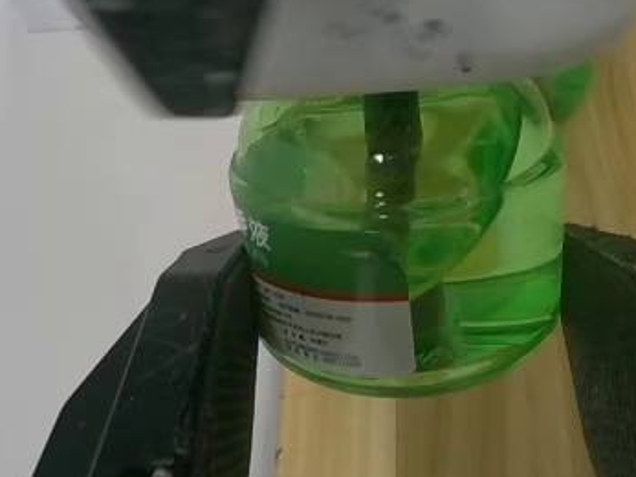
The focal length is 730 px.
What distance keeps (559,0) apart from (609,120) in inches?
7.73

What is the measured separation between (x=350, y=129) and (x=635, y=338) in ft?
0.120

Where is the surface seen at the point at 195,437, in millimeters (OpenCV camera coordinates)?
(-10, 17, 63)

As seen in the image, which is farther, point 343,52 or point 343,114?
point 343,114

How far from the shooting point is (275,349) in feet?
0.297

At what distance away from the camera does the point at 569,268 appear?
90mm

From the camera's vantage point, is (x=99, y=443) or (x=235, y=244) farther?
(x=235, y=244)

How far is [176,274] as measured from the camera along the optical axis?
0.276 feet

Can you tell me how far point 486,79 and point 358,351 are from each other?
1.42 inches

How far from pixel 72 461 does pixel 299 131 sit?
0.136 ft

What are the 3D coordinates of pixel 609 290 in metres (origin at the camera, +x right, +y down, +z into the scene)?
(0.032, 0.006, 0.080)

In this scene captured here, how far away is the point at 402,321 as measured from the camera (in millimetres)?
81

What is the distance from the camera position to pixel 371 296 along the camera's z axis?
0.079m

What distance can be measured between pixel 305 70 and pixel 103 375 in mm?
34

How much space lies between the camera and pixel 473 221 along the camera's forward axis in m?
0.077

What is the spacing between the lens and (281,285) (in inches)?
3.26

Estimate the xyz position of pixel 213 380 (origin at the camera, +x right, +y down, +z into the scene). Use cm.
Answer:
(-1.0, 1.3, 7.0)

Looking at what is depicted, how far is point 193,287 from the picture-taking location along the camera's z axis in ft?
0.264

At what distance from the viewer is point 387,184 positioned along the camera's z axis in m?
0.077

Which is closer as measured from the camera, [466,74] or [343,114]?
[466,74]
